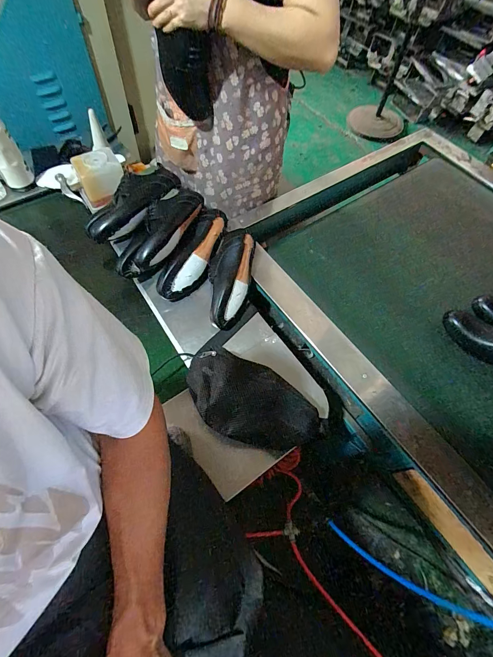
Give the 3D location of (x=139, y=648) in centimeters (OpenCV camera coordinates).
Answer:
(-11.1, 32.6, 34.9)

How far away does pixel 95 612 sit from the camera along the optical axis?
37.2 centimetres

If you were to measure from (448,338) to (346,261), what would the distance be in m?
0.309

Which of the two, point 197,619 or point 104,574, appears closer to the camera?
point 104,574

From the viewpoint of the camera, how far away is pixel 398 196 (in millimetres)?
1038

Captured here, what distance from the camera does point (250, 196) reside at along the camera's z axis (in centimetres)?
93.3

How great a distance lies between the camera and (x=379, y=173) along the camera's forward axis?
4.012 feet

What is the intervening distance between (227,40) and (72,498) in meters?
0.797

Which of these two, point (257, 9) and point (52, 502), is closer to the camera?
point (52, 502)

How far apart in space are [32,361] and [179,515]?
0.392 meters

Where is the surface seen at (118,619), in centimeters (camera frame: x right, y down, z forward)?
(-13.6, 30.6, 35.7)

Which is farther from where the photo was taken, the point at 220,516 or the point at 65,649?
the point at 220,516

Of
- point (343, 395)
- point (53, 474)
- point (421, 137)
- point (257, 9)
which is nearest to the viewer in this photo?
point (53, 474)

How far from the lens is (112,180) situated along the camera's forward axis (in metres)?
0.856

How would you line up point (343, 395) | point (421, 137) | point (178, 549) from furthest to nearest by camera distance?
1. point (421, 137)
2. point (343, 395)
3. point (178, 549)

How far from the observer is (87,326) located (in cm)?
26.1

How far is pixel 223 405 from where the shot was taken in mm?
637

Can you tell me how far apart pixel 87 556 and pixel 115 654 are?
9.3cm

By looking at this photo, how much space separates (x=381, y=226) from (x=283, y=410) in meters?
0.651

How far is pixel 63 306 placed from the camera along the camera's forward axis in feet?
0.778

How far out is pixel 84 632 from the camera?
36.5 centimetres

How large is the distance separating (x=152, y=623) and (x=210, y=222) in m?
0.737

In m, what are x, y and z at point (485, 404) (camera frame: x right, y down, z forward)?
(0.517, 0.161, 0.731)
